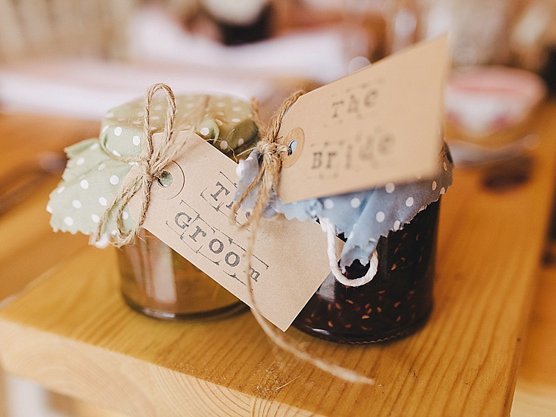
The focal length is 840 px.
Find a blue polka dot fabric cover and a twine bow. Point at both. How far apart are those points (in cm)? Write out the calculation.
Blue polka dot fabric cover: pixel (356, 208), depth ≈ 28.4 cm
Twine bow: pixel (266, 185), depth ≈ 28.7 cm
Gap across the image ≈ 3.2 cm
Depth gap = 28.7 − 28.4 = 0.3 cm
Straight-line distance = √(gap across the image² + depth gap²) = √(3.2² + 0.3²) = 3.2 cm
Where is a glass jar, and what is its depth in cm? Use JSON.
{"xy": [382, 293], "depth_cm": 30.5}
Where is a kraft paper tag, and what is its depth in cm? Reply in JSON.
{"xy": [227, 243], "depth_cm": 30.3}
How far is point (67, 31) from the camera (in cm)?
96.3
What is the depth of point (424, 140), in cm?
24.2
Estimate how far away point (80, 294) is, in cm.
36.7
